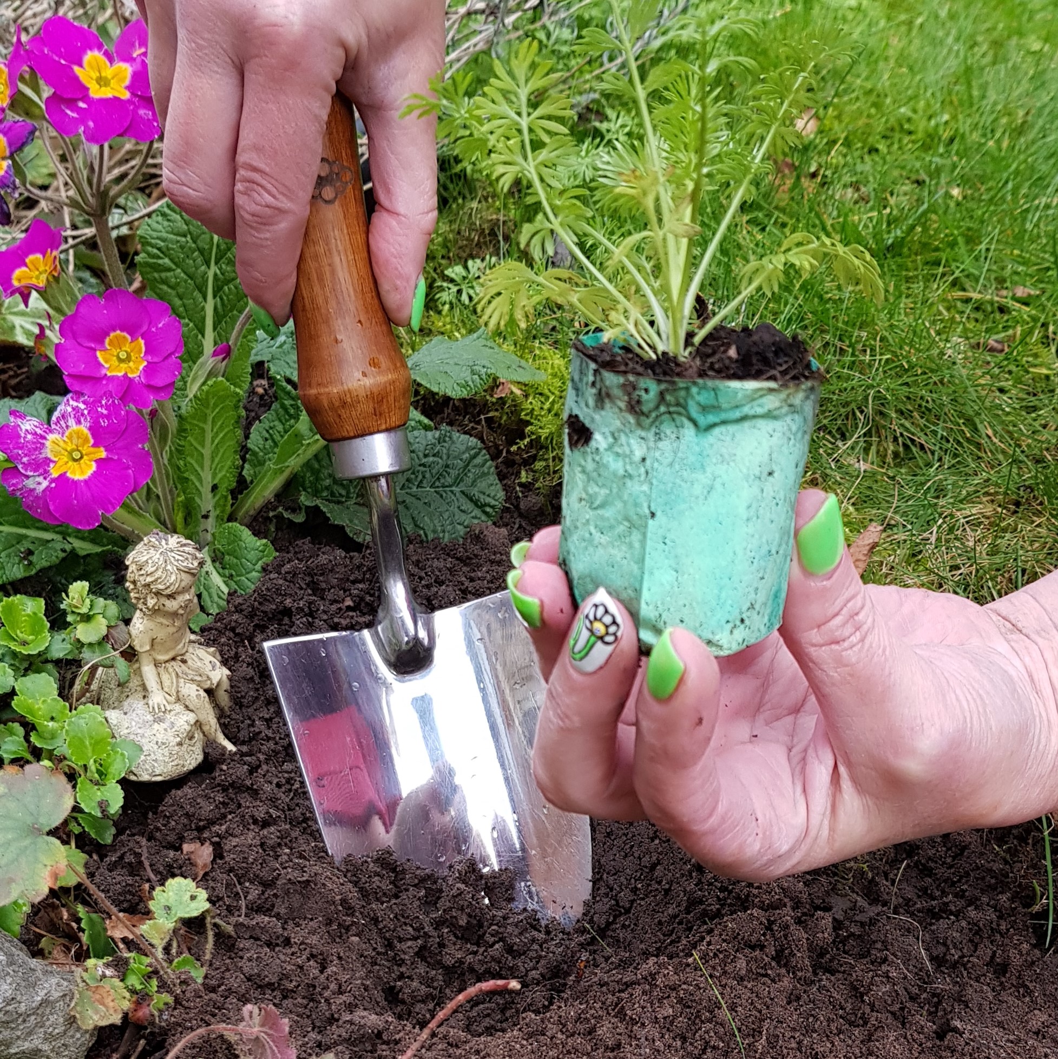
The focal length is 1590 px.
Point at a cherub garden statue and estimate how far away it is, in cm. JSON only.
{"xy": [165, 665], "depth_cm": 51.2}
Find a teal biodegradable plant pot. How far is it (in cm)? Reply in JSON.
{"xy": [684, 499], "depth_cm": 36.8}
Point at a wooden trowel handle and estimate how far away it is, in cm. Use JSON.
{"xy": [344, 303], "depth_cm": 47.6}
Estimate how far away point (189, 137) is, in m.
0.435
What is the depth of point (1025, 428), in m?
0.624
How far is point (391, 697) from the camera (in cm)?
54.2
